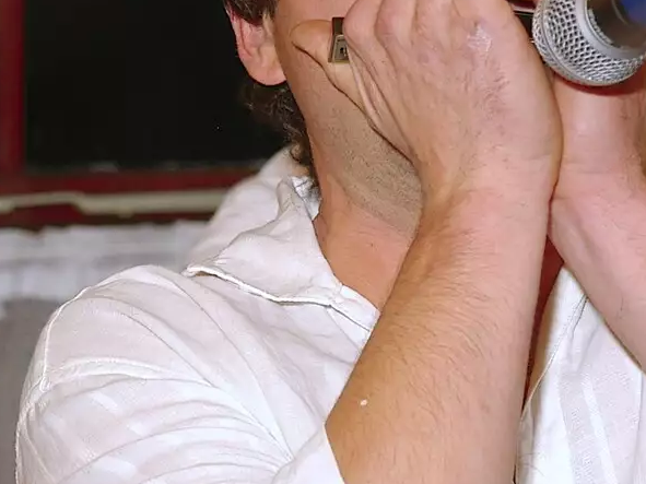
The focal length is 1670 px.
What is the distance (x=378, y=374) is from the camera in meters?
1.05

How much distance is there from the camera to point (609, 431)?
1.40 meters

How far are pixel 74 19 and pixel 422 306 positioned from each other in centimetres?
181

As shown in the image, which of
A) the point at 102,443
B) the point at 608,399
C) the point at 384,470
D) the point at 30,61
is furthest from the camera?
the point at 30,61

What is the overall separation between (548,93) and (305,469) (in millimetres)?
296

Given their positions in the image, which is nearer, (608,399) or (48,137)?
(608,399)

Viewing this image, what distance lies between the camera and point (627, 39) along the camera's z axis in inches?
36.0

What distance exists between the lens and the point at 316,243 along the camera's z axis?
151cm

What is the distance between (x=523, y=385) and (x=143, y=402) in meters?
0.31

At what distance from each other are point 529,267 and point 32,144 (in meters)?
1.78

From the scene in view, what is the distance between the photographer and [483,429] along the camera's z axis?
1031mm

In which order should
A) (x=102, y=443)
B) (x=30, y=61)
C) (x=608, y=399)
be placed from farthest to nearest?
(x=30, y=61), (x=608, y=399), (x=102, y=443)

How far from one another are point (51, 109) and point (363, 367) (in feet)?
5.86

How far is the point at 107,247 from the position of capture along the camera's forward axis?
254 centimetres

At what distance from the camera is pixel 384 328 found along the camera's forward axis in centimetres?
108

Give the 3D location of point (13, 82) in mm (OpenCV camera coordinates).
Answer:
(-494, -257, 2711)

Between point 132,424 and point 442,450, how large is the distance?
275 millimetres

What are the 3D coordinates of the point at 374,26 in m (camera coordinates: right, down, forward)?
(0.04, -0.15, 1.15)

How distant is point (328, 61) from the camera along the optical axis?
4.18 feet

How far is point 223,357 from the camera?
1346mm

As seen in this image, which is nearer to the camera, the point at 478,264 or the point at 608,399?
the point at 478,264

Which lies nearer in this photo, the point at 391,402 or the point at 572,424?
the point at 391,402

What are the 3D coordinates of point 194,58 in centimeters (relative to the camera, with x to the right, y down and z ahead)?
(-22, -31, 284)
